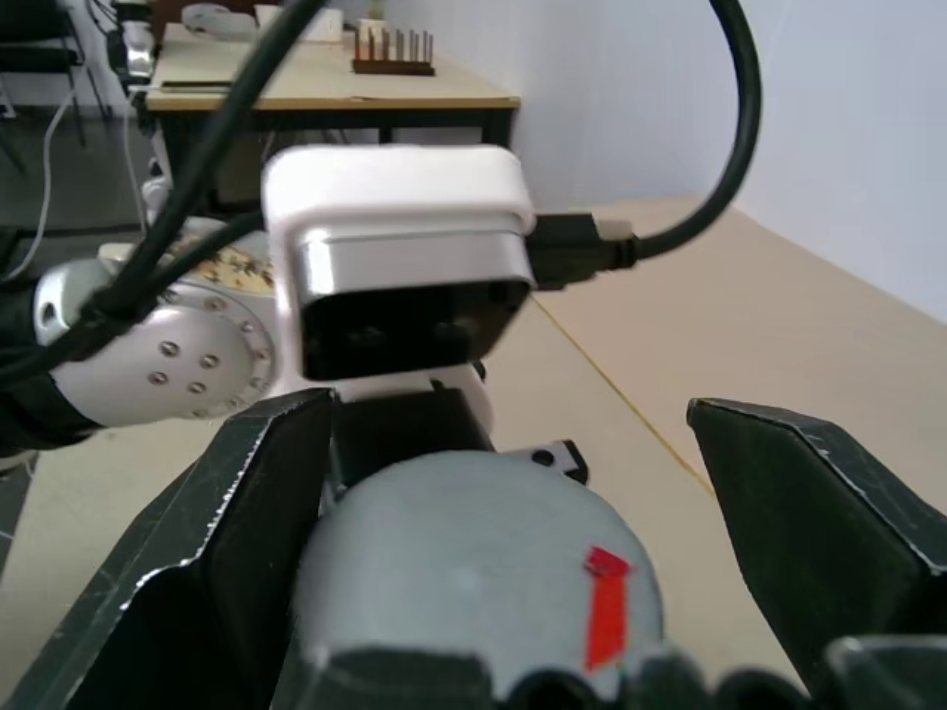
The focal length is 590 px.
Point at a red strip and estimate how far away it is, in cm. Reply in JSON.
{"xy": [607, 644], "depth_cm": 7.2}
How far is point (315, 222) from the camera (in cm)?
9.7
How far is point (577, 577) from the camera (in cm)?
7.8
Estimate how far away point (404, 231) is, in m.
0.100
